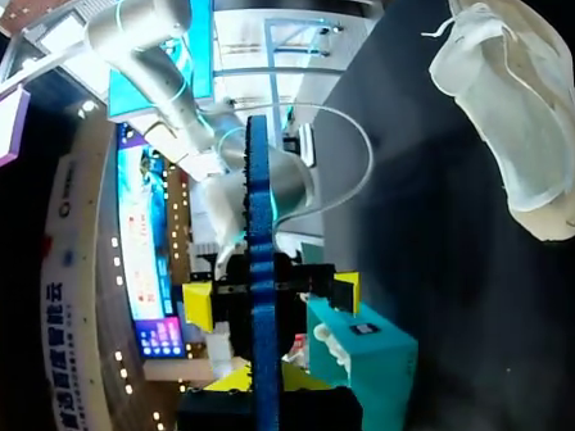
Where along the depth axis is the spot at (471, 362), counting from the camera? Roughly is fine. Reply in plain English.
The range from the camera to the spot at (471, 362) is 0.27 metres.
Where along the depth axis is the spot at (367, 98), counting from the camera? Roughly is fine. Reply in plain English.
The range from the camera to the spot at (367, 98) is 0.58 metres.
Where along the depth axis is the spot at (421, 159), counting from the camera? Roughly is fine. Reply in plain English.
The range from the camera to the spot at (421, 159) is 0.41 metres.
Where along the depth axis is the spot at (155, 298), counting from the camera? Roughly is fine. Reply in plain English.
The range from the camera to the spot at (155, 298) is 5.70 metres.
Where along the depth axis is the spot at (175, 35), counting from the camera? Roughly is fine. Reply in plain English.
The range from the camera to the spot at (175, 35) is 0.35 metres.
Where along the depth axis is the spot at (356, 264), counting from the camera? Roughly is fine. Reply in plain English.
The range from the camera to the spot at (356, 264) is 0.73 metres.
